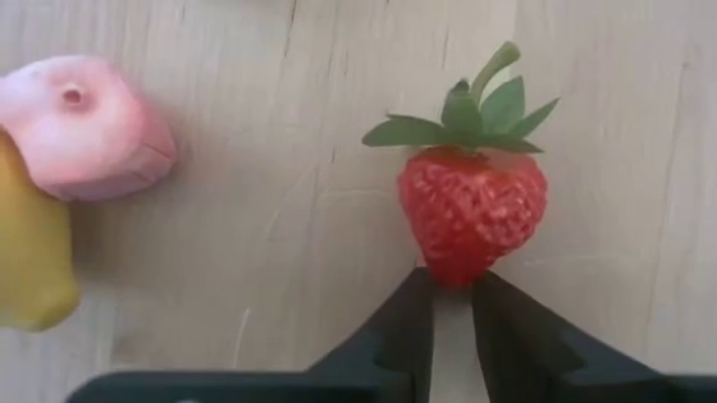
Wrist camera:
Determine, in the wrist camera frame, whether the TCP must shift up or down to point straight at the strawberry at (473, 209).

Up.

